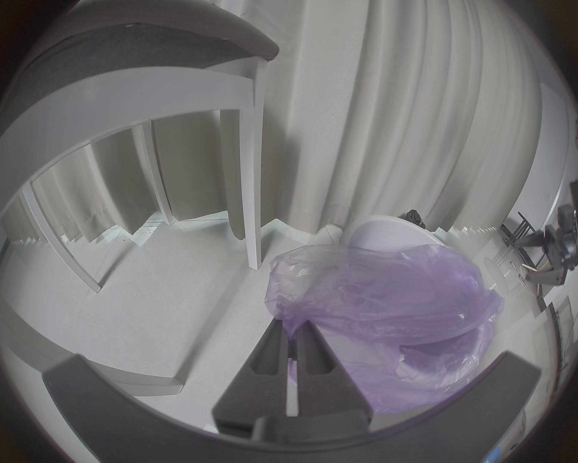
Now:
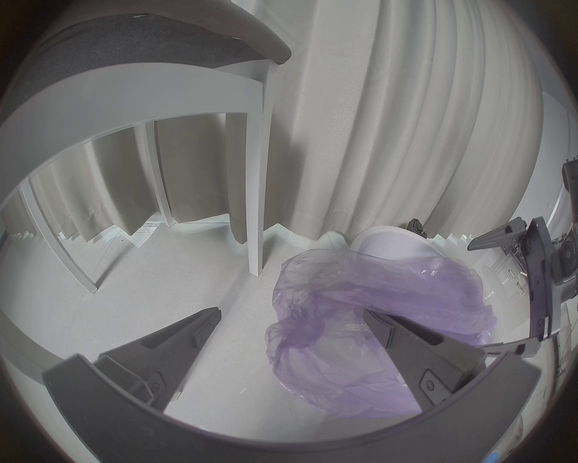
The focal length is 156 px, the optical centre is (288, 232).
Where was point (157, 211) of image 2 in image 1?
[157, 210]
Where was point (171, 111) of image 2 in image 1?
[165, 111]
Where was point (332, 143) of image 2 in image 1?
[326, 136]
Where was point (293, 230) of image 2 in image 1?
[291, 224]
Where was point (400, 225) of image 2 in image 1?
[398, 216]
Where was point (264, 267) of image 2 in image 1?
[263, 261]
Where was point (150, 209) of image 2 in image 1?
[151, 209]
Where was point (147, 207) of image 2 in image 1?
[147, 207]
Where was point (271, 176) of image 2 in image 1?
[268, 171]
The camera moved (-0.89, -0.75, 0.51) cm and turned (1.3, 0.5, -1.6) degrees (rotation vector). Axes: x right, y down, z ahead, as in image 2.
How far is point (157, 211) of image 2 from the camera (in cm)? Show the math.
In image 1: (157, 210)
Lens distortion: too large to triangulate
Depth by eye ≈ 46.0 cm
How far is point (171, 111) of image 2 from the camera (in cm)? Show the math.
In image 1: (165, 111)
Lens distortion: too large to triangulate
Depth by eye ≈ 7.0 cm
